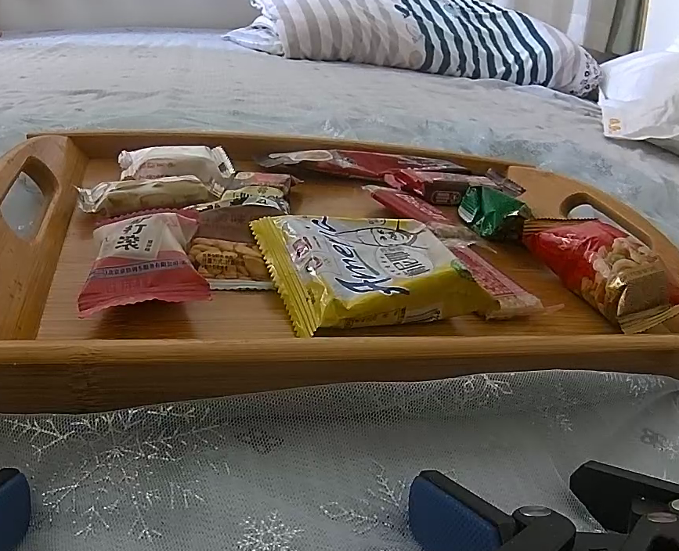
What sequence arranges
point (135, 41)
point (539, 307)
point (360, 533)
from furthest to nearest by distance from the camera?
1. point (135, 41)
2. point (539, 307)
3. point (360, 533)

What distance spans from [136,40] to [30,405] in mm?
1226

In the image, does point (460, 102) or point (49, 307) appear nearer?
point (49, 307)

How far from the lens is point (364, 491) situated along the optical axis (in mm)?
153

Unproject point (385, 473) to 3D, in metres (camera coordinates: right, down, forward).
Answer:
(0.014, 0.056, 0.160)

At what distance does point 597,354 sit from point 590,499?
0.069 meters

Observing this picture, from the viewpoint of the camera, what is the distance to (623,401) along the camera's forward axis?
203mm

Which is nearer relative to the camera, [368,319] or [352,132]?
[368,319]

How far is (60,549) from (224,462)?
0.051 m

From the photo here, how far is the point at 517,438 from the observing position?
7.01 inches

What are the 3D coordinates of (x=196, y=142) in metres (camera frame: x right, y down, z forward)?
(-0.092, -0.090, 0.373)

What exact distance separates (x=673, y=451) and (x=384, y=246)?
14.7 centimetres

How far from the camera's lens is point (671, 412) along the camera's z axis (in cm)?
21.3

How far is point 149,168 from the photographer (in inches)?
12.27

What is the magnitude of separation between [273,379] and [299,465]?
0.086 ft

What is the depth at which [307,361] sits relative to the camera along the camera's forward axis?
0.168 metres

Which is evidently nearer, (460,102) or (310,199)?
(310,199)

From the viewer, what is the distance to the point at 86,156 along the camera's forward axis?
1.148ft

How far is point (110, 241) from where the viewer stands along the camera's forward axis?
207mm

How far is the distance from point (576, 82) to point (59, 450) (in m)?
1.527

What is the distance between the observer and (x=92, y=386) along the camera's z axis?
0.497 ft

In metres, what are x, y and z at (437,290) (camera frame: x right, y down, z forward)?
(0.037, 0.005, 0.220)

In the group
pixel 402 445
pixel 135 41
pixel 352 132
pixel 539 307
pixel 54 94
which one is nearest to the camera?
pixel 402 445
